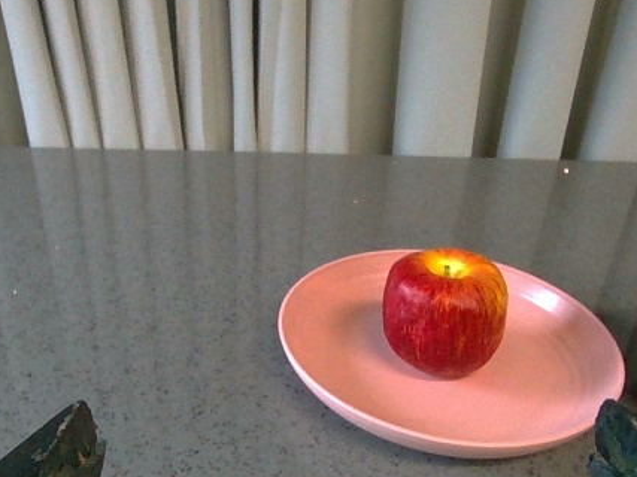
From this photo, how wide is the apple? 6.6cm
